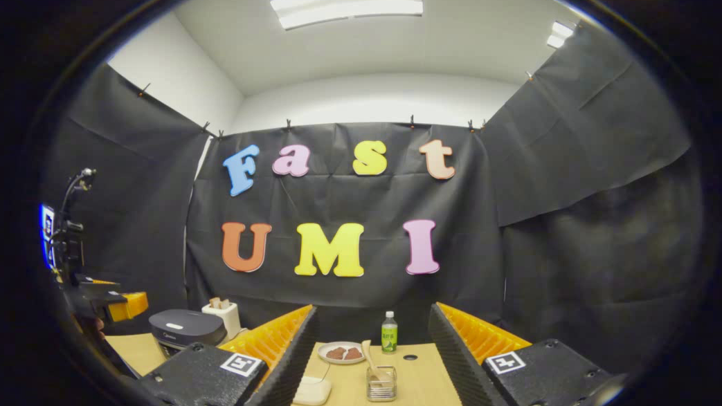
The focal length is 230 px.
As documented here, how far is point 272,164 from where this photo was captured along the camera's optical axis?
1.221 meters

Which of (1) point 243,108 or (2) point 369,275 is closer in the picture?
(2) point 369,275

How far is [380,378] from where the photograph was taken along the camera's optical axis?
355mm

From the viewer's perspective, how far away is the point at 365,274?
100.7 centimetres

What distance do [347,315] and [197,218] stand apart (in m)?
1.049

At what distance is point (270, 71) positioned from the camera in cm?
184.0

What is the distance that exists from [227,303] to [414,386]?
84.4cm

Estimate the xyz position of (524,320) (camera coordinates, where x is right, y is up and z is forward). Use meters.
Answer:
(0.723, -0.571, 0.644)

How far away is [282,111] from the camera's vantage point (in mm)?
1899

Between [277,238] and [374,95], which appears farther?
[374,95]

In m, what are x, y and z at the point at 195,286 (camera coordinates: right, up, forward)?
(-0.977, -0.519, 0.935)

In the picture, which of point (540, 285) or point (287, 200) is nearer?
point (540, 285)

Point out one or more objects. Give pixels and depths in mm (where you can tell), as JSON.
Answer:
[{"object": "white shallow container", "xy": [311, 391]}, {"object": "clear chopstick holder", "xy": [381, 384]}, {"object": "wooden spoon", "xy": [365, 349]}, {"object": "toaster", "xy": [221, 313], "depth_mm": 646}, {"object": "green bottle", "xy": [387, 333], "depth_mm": 686}, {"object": "cooker", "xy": [186, 328]}]

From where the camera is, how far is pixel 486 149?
1163mm

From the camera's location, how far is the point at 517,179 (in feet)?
2.873

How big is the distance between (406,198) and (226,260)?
104.3 centimetres

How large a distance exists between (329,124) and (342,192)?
0.524m

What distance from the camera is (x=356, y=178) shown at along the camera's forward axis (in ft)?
3.891
